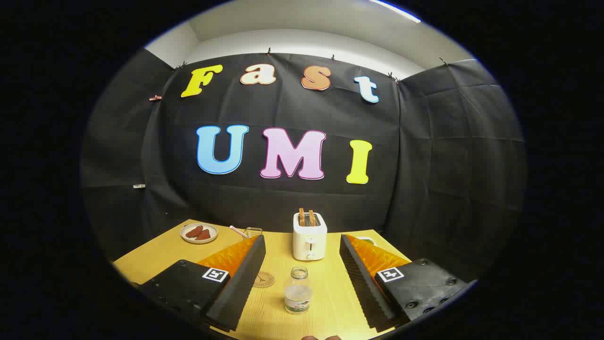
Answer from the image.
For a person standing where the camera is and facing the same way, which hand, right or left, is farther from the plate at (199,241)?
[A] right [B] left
[A]
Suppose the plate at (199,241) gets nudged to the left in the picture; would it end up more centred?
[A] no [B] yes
[A]
